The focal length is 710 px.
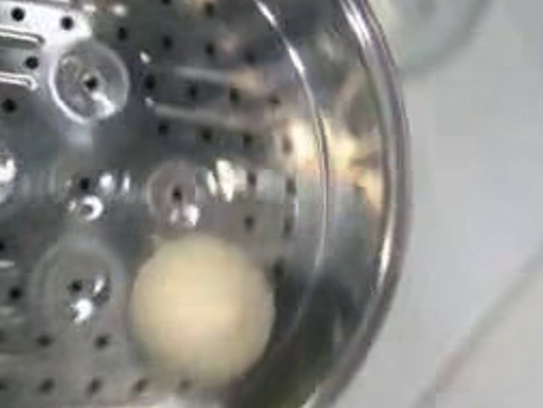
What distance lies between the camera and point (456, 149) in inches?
25.53

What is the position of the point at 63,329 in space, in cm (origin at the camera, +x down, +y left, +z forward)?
(6.4, 10.7, 34.9)

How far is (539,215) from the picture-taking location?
2.250 ft

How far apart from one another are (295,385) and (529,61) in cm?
47.4

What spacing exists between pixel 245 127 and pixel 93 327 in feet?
0.454

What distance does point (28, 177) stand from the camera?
13.64 inches

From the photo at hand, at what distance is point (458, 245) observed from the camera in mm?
643

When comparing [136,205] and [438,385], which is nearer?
[136,205]

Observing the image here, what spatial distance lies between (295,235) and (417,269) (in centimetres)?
25.1

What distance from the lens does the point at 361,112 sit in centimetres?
37.5

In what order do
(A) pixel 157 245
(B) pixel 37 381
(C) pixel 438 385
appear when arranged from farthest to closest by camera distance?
(C) pixel 438 385 → (A) pixel 157 245 → (B) pixel 37 381

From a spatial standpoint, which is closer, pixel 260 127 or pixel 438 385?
pixel 260 127

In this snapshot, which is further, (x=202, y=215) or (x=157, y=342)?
(x=202, y=215)

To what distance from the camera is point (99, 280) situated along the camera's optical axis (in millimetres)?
359

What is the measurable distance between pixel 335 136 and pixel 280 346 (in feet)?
0.388

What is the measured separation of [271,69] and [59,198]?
142 millimetres

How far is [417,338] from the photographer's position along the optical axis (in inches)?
24.27

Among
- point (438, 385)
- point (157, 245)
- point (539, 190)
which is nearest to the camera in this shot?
point (157, 245)

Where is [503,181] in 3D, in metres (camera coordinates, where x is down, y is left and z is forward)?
(-0.019, -0.208, 0.669)

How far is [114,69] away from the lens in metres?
0.370

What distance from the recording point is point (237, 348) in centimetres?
33.9

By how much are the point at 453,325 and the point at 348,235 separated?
0.300 m

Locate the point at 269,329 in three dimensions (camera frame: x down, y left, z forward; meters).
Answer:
(0.064, 0.002, 0.358)
